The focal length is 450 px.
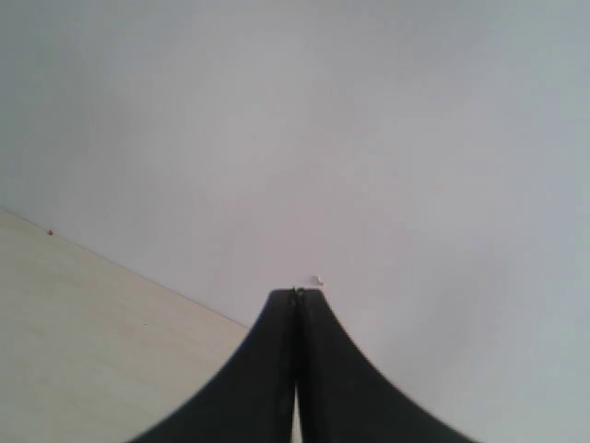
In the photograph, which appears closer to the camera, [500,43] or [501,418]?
[500,43]

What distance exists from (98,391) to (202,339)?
0.19m

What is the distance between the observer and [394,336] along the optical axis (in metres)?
0.70

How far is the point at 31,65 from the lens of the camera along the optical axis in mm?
611

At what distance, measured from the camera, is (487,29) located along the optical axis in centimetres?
55.2

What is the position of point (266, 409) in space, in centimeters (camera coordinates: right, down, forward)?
(-0.4, 3.0, 6.6)

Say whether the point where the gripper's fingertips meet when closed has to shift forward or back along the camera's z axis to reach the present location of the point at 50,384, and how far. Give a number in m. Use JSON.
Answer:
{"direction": "forward", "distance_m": 0.321}

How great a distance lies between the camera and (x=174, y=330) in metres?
0.62

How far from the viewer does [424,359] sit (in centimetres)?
70.3

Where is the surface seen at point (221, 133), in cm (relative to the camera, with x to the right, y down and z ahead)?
(-9.8, -9.2, 61.9)

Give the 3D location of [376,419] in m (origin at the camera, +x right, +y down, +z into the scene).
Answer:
(0.012, 0.030, 0.064)

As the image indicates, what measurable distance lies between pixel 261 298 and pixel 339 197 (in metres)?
0.20

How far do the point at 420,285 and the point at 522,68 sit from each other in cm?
31.8

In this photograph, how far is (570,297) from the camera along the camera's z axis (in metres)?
0.65

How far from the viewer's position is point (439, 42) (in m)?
0.56

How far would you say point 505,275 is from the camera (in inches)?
25.49

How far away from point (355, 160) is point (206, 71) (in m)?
0.23

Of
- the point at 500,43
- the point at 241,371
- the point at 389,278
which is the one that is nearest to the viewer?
the point at 241,371

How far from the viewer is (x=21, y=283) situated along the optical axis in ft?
1.81

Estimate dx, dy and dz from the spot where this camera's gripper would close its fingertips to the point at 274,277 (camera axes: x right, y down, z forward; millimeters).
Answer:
(-31, 83, 562)

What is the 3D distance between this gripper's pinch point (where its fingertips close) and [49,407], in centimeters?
40.3

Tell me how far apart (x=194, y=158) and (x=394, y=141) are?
0.27m

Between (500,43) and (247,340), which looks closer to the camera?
(247,340)

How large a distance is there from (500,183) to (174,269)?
0.48 metres

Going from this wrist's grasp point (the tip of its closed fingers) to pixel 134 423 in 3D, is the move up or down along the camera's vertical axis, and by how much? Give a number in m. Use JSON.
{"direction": "down", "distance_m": 0.185}

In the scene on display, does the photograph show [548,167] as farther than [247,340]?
Yes

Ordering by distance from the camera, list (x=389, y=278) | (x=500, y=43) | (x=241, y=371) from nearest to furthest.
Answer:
(x=241, y=371) < (x=500, y=43) < (x=389, y=278)
